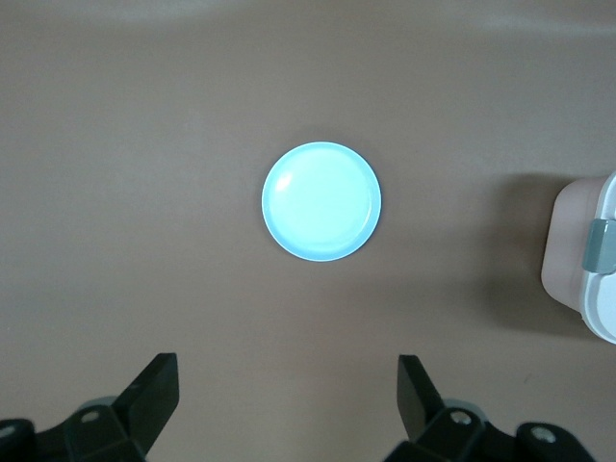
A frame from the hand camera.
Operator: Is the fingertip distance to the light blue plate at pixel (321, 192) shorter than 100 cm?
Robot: Yep
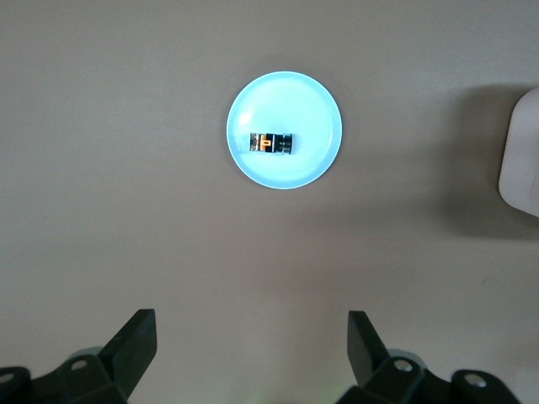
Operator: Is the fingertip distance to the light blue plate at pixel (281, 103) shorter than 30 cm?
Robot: Nope
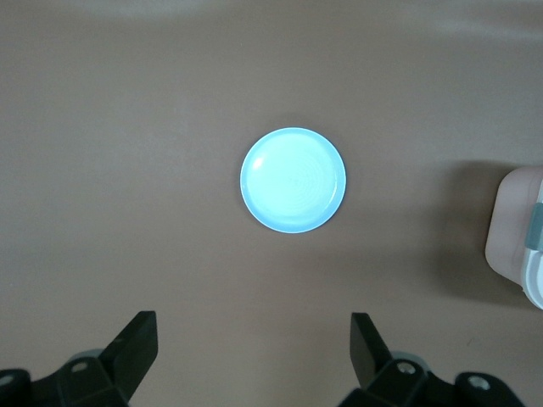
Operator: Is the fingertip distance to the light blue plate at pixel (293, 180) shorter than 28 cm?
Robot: Nope
